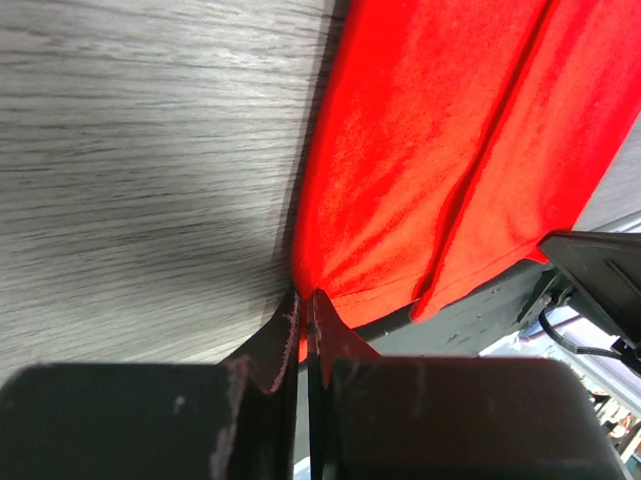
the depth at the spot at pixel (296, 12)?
8.6 cm

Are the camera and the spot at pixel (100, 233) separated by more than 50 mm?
Yes

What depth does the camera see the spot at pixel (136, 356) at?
12.0 cm

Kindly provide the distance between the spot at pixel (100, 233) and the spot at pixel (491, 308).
30.5 cm

